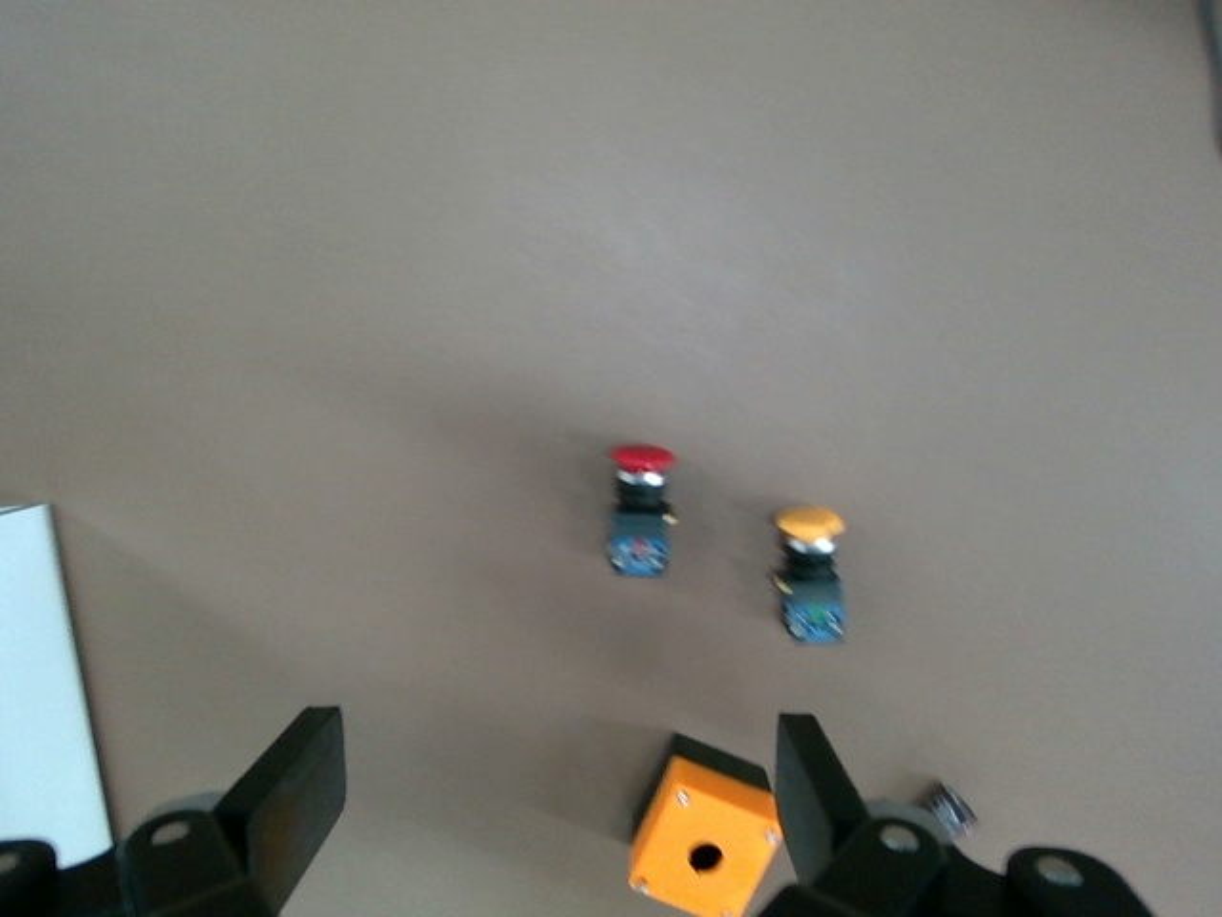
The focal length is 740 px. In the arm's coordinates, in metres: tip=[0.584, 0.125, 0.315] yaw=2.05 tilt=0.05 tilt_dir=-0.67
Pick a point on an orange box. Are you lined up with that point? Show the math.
Orange box: at (707, 841)
Where the gripper would land: (617, 491)
Error right in the image ≈ 0.054 m
Error up in the image ≈ -0.211 m
Image right, in the arm's axes = (cos(yaw), sin(yaw)) = (cos(2.05), sin(2.05)) = (-0.461, 0.887)
Image up, in the arm's axes = (-sin(yaw), cos(yaw)) = (-0.887, -0.461)
Move = error right * image right + error up * image up = 0.054 * (-0.461, 0.887) + (-0.211) * (-0.887, -0.461) = (0.162, 0.145) m
Target = tip + move = (0.584, 0.125) + (0.162, 0.145) = (0.746, 0.270) m
Distance to move = sqrt(0.162^2 + 0.145^2) = 0.217 m
Lined up (within 0.02 m)? 0.217 >= 0.02, so no
